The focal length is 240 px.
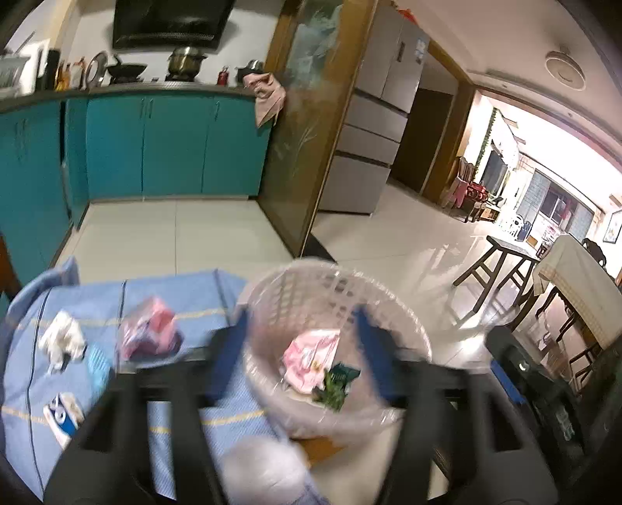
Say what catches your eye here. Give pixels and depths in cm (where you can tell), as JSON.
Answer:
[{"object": "blue-and-white wrapper", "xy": [64, 415]}, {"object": "basket", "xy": [405, 329], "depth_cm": 35.9}, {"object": "green scrap", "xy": [336, 382], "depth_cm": 35.1}, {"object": "pink packet", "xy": [149, 329], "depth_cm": 21.5}, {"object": "blue cloth", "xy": [182, 291], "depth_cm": 33.5}, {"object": "pink wrapper", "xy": [311, 359], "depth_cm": 38.7}]

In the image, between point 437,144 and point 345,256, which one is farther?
point 437,144

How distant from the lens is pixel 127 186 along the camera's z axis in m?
1.219

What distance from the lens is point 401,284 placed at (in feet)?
4.333

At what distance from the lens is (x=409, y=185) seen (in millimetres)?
3858

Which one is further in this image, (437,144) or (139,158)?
(437,144)

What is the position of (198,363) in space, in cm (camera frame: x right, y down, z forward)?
(-3.8, 4.1, 7.5)

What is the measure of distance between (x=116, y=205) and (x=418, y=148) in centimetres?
432.8

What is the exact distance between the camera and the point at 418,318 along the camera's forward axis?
1105 mm

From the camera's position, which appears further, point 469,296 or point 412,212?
point 412,212

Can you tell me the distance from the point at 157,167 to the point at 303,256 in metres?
1.089

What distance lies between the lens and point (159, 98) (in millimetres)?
1001

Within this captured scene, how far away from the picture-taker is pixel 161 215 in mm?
1279

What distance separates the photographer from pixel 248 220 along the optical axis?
1.486 meters

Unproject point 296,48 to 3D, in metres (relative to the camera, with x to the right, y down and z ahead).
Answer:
(-0.031, -1.372, 1.186)

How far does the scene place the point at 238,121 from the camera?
4.341ft

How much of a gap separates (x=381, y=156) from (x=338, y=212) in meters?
0.603

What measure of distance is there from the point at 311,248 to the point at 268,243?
249mm
